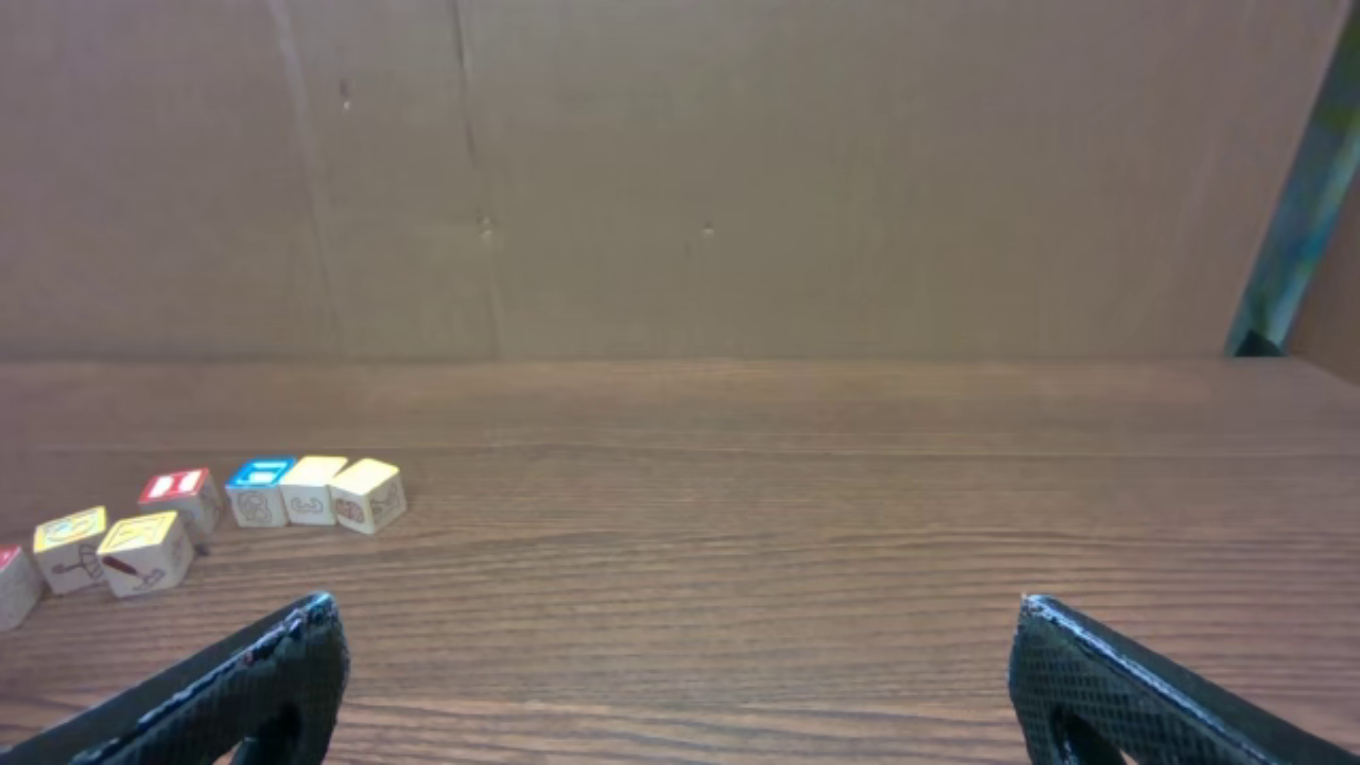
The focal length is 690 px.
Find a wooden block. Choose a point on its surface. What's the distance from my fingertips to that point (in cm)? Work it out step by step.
Where the fingertips would meet: pixel (672, 633), depth ≈ 9.5 cm
Wooden block: pixel (69, 538), depth ≈ 35.8 cm
Forward = object depth − fingertip depth = 35.8 − 9.5 = 26.3 cm
Right of the fingertips ≈ -31.7 cm
Down from the fingertips ≈ 4.9 cm
Straight-line distance = √(forward² + right² + down²) = √(26.3² + (-31.7)² + 4.9²) = 41.5 cm
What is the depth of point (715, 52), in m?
0.52
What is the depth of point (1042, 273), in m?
0.59
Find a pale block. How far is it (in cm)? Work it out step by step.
Location: (149, 549)
Opposite edges: (137, 516), (155, 588)
Size in pixels = √((155 − 137)² + (588 − 516)²) = 74 px
Actual size ≈ 4.0 cm
Distance from the camera = focal length × actual size ÷ size in pixels = 690 × 4.0 ÷ 74 = 37.3 cm
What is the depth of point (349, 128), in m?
0.55
